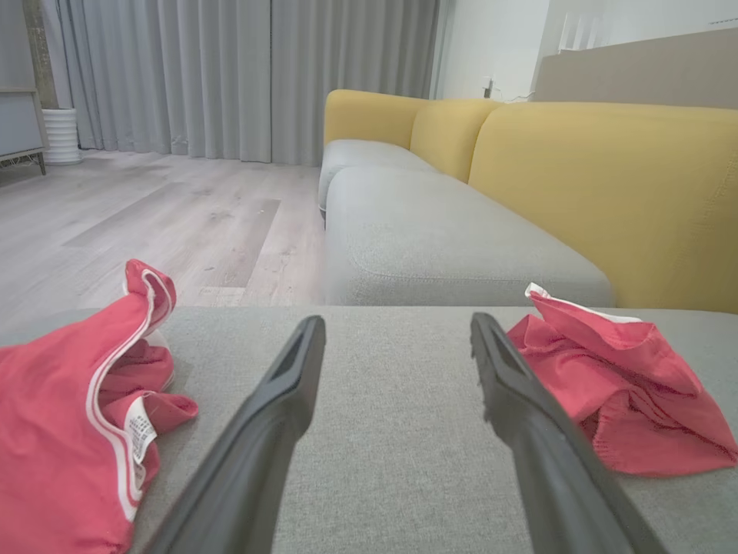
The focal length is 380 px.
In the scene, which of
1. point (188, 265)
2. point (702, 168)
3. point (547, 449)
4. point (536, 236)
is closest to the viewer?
point (547, 449)

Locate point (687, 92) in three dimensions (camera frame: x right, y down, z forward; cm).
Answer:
(88.2, -51.5, 97.2)

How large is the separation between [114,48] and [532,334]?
4.141m

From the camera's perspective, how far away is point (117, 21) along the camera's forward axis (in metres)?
3.128

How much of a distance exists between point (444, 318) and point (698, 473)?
0.895 feet

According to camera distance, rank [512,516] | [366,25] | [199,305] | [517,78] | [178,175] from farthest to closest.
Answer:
[366,25], [178,175], [517,78], [199,305], [512,516]

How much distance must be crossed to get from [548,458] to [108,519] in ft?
0.764

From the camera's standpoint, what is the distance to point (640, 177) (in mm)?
745

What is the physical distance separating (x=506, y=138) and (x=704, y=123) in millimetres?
752

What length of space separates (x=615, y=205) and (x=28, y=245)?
195.7 cm

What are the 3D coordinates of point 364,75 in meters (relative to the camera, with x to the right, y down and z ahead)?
(-0.036, -1.844, 3.503)

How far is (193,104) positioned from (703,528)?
402.2 cm

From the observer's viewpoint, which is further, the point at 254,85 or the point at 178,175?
the point at 254,85

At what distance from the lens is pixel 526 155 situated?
1212 millimetres

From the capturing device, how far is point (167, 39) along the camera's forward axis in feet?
10.544

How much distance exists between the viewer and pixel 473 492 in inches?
8.91

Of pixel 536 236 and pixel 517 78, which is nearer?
pixel 536 236

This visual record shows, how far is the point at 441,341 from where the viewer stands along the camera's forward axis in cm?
38.9

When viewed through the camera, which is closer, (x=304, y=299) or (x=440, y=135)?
(x=304, y=299)

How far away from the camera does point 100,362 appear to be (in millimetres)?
239

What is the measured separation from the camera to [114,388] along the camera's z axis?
242 millimetres

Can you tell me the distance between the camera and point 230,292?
1248 mm

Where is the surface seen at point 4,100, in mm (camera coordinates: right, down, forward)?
(-2004, -971, 2117)
